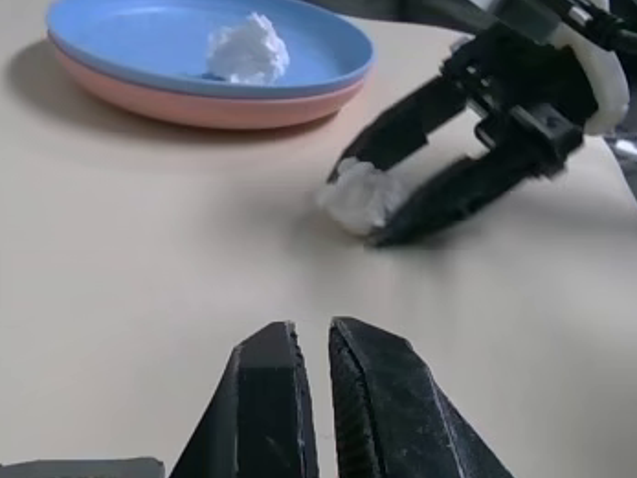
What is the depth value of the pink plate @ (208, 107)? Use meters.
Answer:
0.362 m
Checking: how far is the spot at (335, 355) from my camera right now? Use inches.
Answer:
3.5 in
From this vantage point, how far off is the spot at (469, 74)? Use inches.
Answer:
12.7 in
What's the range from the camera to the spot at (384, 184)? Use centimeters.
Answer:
31.7 cm
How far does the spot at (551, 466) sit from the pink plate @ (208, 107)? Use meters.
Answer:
0.230 m
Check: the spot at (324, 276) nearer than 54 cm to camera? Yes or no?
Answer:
Yes
